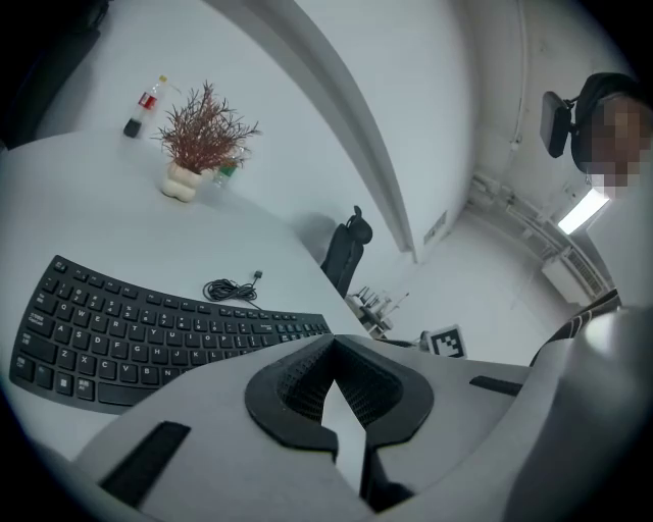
**Question:** distance camera point (x=455, y=310)
Answer in meters. Return JSON.
**Answer:** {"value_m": 2.10}

**Question:** Would you say point (x=436, y=252) or point (x=213, y=295) is farther from the camera? Return JSON.
**Answer:** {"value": "point (x=436, y=252)"}

**Question:** Between point (x=256, y=199) and point (x=455, y=307), how much farther out is the latter, in meters? Return JSON.
**Answer:** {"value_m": 1.40}

**Question:** how far away is point (x=360, y=383) from the camera in this shot
Answer in meters. Return JSON.
**Answer:** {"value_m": 0.07}

**Question:** From this vantage point, how far off is point (x=450, y=302), in meters? Return JSON.
**Answer:** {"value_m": 2.18}

